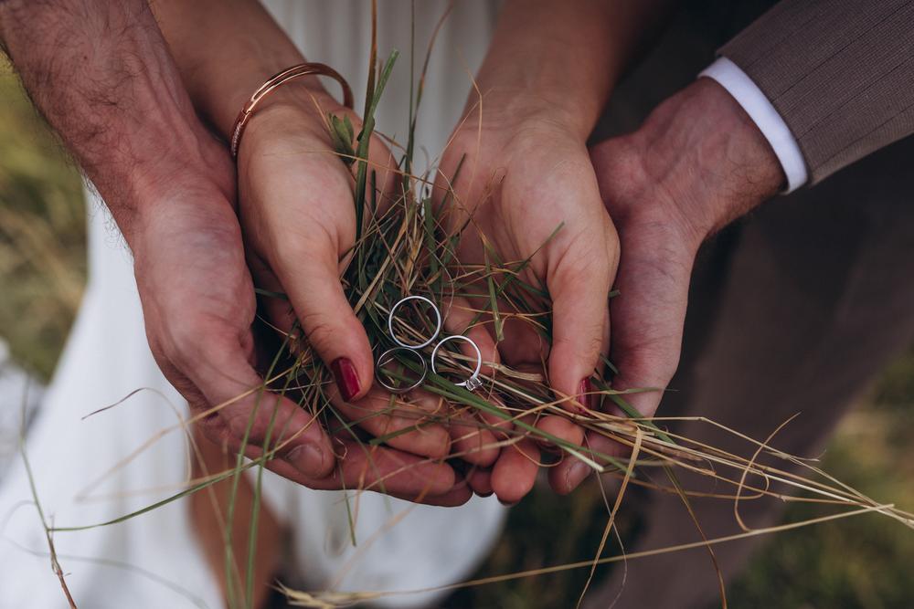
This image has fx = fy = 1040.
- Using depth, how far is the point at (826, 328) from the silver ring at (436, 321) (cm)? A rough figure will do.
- Approximately 24 cm.
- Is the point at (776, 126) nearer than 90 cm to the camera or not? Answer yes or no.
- Yes
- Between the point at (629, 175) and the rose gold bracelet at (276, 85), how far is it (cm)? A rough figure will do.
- roughly 17 cm
